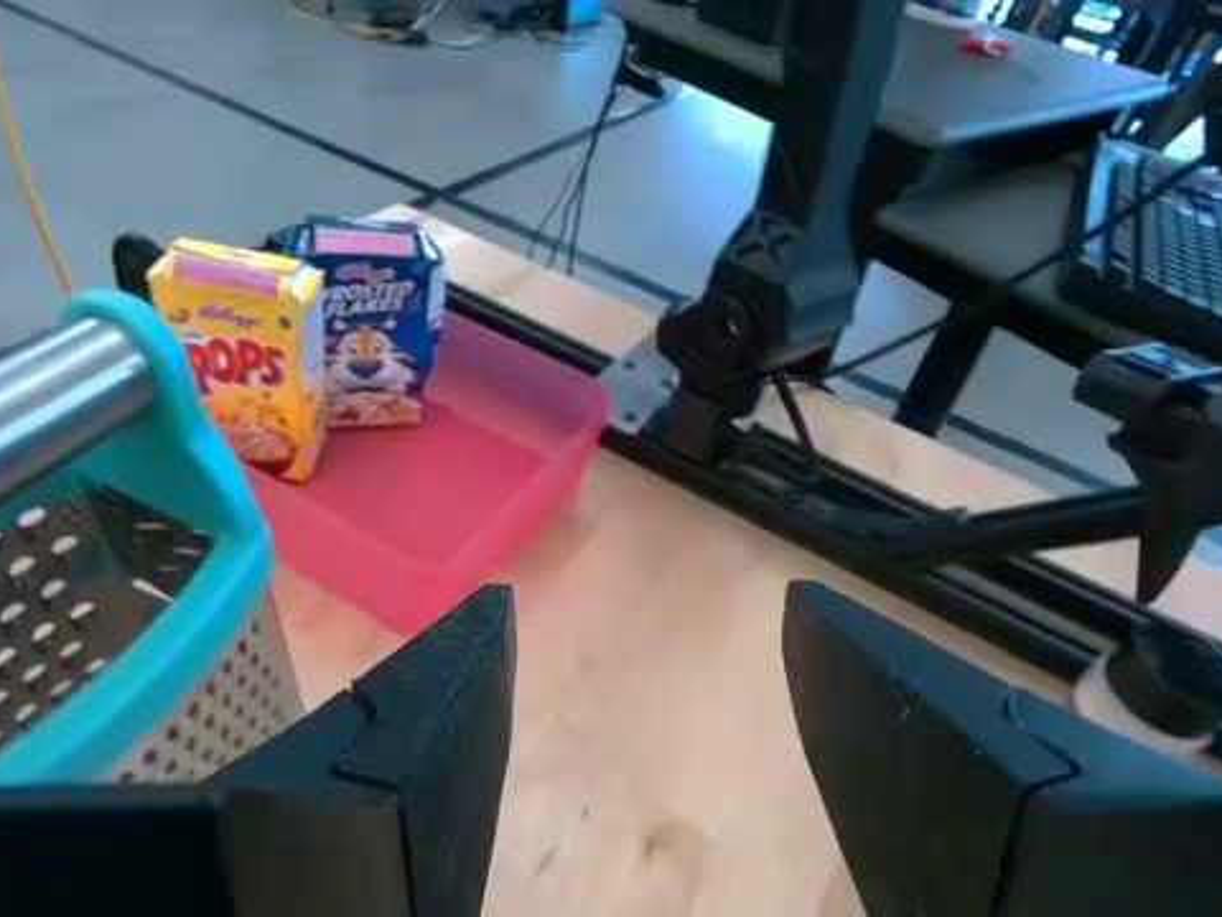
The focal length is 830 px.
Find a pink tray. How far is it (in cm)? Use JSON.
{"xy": [426, 497], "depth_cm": 49.3}
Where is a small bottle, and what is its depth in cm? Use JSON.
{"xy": [1162, 689], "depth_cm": 33.2}
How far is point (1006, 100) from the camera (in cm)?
88.1
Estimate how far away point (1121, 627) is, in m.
0.48
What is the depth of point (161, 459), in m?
0.20
